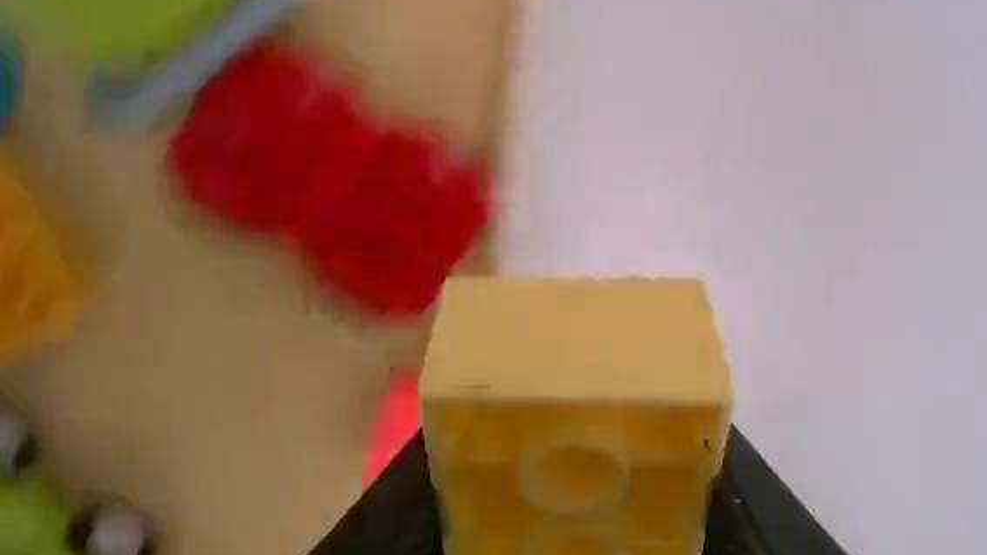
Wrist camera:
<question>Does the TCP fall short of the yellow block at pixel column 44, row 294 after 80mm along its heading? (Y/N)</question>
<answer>Y.</answer>
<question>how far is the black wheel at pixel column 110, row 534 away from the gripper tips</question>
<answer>The fingertips are 8.3in from the black wheel at pixel column 110, row 534.</answer>
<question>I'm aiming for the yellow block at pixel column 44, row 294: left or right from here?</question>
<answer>My answer: left.</answer>
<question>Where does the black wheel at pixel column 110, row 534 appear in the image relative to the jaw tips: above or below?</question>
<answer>In the image, the black wheel at pixel column 110, row 534 is below the jaw tips.</answer>
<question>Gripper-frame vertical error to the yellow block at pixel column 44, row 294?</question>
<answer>The TCP, moving up or down in the gripper frame to center on the yellow block at pixel column 44, row 294, needs to go 1.6in down.</answer>
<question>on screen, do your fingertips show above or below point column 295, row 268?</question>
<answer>The fingertips appear below point column 295, row 268 in the 2D image.</answer>
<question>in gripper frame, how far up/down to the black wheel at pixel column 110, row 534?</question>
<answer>For the arm to point straight at the black wheel at pixel column 110, row 534, its up/down shift in the gripper's frame is 4.8in down.</answer>
